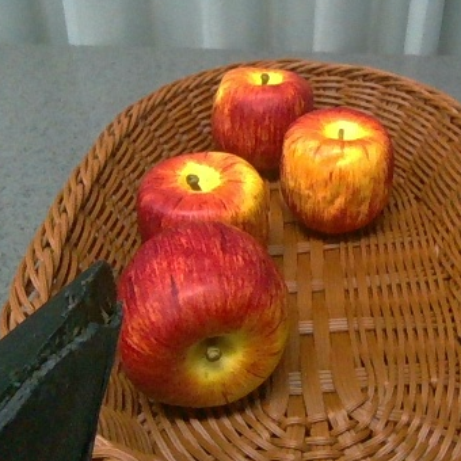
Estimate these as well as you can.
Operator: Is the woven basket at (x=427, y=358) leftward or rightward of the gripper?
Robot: right
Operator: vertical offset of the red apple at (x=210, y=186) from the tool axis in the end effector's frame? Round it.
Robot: 8 cm down
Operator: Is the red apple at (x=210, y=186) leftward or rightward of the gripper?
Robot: left
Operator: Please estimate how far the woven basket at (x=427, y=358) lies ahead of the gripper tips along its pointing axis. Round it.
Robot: 9 cm
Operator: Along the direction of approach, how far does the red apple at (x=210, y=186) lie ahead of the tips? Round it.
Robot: 15 cm
